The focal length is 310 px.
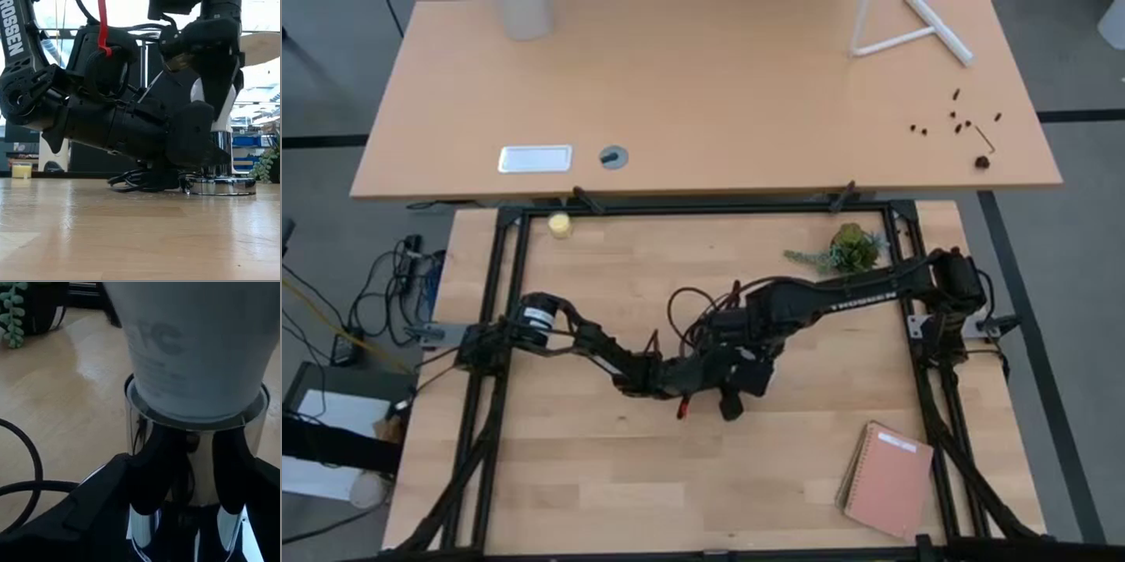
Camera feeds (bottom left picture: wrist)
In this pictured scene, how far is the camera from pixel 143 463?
0.086 metres

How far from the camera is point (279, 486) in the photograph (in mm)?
78

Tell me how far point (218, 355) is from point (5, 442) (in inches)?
6.36

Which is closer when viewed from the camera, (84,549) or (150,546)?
(84,549)

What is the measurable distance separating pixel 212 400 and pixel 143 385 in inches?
0.77

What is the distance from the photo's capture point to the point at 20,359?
0.294 m

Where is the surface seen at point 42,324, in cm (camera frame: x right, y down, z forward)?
(-10.6, -10.7, 33.5)

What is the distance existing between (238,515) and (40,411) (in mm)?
161

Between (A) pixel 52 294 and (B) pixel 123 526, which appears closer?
(B) pixel 123 526

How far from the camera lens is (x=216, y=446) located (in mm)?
80

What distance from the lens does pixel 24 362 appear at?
0.288 metres

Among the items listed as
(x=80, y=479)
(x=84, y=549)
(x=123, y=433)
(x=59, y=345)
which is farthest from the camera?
(x=59, y=345)

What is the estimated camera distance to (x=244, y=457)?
0.084 meters

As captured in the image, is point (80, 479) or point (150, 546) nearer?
point (150, 546)

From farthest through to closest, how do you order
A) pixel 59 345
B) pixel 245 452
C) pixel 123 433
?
pixel 59 345
pixel 123 433
pixel 245 452

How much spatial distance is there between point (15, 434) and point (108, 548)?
0.464 ft

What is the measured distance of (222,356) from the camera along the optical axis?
0.216ft

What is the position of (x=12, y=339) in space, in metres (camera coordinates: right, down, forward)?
(-0.127, -0.082, 0.309)

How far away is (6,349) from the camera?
1.031ft

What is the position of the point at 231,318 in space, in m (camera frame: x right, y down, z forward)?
(0.018, -0.021, 0.059)

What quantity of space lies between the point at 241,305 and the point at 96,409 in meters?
0.170

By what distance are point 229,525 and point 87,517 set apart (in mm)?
54

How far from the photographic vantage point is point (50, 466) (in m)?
0.172
